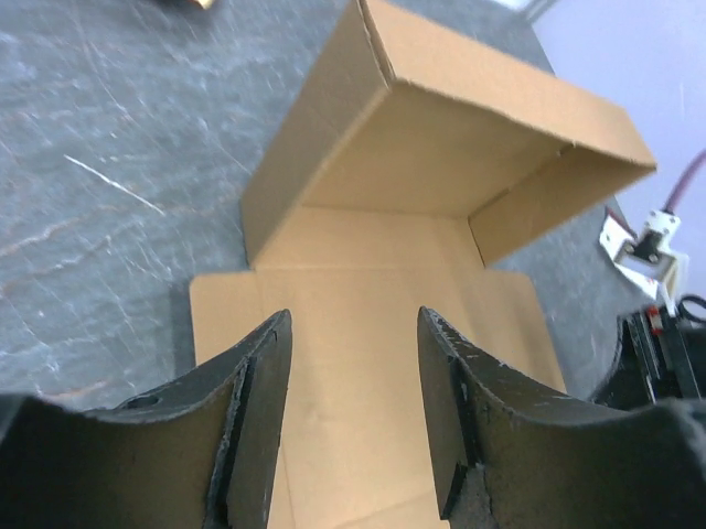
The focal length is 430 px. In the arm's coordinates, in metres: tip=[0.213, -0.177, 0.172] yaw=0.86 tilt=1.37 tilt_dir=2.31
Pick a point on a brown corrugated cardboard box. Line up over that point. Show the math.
Brown corrugated cardboard box: at (425, 153)
Going straight down, the gripper lands at: (224, 398)
Offset right in the image ≈ 0.105 m
Offset up in the image ≈ 0.176 m
Image right, in the arm's axes = (cos(yaw), sin(yaw)) = (cos(0.86), sin(0.86)) = (0.652, 0.758)
Image up, in the arm's axes = (-sin(yaw), cos(yaw)) = (-0.758, 0.652)
Move = offset right · image right + offset up · image up = 0.105 · (0.652, 0.758) + 0.176 · (-0.758, 0.652) = (-0.065, 0.194) m
Goal = tip + move = (0.213, -0.177) + (-0.065, 0.194) = (0.148, 0.017) m
Distance to move = √((-0.065)² + 0.194²) = 0.205 m
Lined up before moving (within 0.02 m)? 0.205 ≥ 0.02, so no
